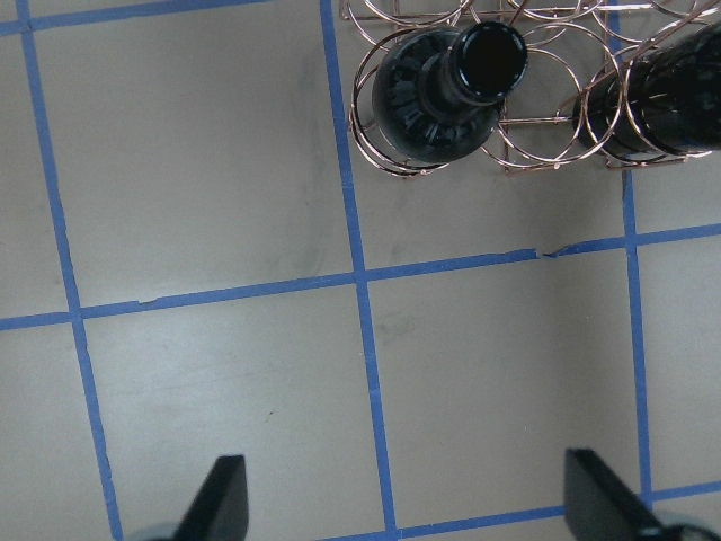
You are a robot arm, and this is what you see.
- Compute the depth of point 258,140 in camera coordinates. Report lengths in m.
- About 0.433 m
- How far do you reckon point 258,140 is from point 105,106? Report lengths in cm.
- About 12.7 cm
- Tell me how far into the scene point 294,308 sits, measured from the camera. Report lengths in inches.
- About 17.7 in
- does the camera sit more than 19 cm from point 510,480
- Yes
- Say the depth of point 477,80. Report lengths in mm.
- About 188 mm
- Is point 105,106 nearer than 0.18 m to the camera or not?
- No
